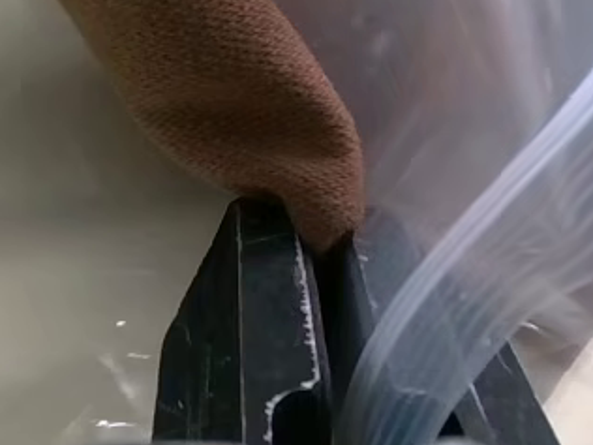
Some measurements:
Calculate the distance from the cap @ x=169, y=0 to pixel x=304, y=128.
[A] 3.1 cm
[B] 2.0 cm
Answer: B
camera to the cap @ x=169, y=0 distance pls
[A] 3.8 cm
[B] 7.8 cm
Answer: B
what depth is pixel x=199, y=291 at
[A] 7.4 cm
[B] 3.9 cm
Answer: A
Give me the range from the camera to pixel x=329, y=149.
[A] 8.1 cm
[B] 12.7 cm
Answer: A
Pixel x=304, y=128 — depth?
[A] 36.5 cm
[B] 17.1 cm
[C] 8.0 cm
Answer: C
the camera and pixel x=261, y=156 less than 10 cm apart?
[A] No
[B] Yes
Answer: B
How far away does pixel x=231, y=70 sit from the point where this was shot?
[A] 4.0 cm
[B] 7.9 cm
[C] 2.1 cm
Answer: B
